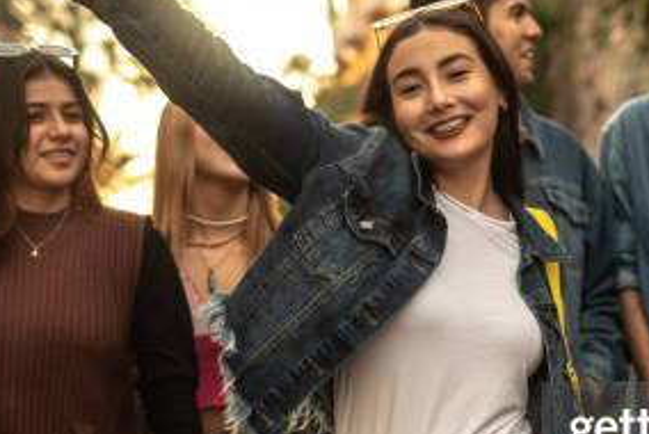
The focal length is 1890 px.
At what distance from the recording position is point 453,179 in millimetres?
3684

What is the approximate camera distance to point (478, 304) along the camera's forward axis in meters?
3.52

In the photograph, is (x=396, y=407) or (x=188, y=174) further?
(x=188, y=174)

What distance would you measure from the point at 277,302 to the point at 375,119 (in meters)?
0.46

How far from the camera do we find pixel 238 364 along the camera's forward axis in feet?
11.5

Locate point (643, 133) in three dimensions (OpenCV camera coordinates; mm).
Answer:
(890, -234, 5247)

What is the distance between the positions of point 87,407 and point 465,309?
1.03 metres

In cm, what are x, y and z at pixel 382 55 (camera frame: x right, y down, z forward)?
(11, -31, 370)

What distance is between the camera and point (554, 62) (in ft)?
85.4

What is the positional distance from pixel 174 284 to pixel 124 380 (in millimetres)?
261

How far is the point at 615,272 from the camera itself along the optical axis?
16.5ft

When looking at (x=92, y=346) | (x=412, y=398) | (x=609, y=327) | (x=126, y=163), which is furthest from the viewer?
(x=126, y=163)

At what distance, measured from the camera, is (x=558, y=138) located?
4903mm

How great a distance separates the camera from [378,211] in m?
3.50

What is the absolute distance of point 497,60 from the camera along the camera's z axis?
370 cm

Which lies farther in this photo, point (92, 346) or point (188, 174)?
point (188, 174)

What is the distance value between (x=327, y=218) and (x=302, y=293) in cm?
15

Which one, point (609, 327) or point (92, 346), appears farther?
point (609, 327)

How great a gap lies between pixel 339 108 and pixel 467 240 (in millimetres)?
12397

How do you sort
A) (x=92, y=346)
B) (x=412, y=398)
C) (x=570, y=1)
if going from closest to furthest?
(x=412, y=398) → (x=92, y=346) → (x=570, y=1)

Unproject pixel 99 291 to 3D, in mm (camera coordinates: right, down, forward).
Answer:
(-501, 166, 4233)

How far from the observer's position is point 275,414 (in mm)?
3485

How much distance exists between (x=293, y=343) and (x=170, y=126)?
1.81 metres
